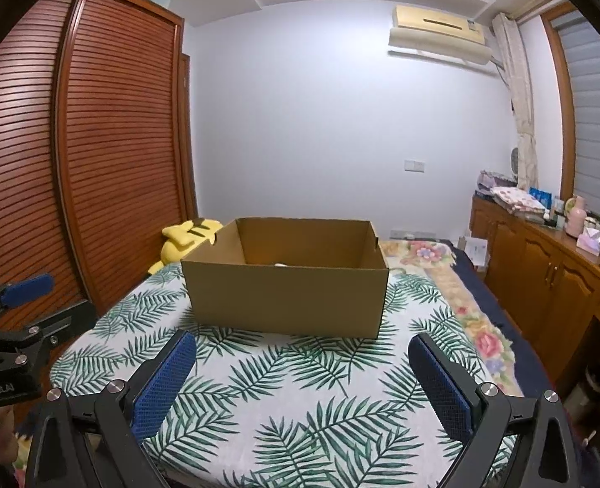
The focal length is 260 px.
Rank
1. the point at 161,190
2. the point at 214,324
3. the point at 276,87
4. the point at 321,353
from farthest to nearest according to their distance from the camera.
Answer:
the point at 276,87 → the point at 161,190 → the point at 214,324 → the point at 321,353

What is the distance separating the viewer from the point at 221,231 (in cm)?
50.3

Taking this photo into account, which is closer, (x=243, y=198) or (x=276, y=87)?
(x=276, y=87)

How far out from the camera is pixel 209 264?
0.355 m

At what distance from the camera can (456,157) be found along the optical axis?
1.820m

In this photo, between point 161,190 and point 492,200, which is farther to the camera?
point 492,200

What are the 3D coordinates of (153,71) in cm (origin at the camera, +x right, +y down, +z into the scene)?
(-69.4, -83.2, 86.8)

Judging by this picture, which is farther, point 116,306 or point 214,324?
point 116,306

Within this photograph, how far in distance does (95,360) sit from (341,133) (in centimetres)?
208.4

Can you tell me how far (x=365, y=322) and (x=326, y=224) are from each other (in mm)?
252

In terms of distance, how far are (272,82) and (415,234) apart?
1806mm

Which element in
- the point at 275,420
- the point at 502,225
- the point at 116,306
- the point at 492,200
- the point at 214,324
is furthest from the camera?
the point at 492,200

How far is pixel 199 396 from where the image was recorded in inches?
10.46

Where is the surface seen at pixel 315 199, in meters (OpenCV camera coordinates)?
(0.131, -0.378, 2.174)

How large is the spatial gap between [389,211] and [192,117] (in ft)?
6.541

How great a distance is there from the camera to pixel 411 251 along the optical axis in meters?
1.314

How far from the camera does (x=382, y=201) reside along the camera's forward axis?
6.847ft

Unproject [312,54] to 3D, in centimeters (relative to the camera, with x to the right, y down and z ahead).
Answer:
(10.3, -158.1, 171.3)

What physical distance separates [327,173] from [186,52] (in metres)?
1.877

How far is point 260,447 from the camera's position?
0.204 m

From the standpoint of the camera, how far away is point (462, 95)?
1.606m

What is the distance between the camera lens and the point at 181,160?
1.221m

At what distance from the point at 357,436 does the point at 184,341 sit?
0.233m
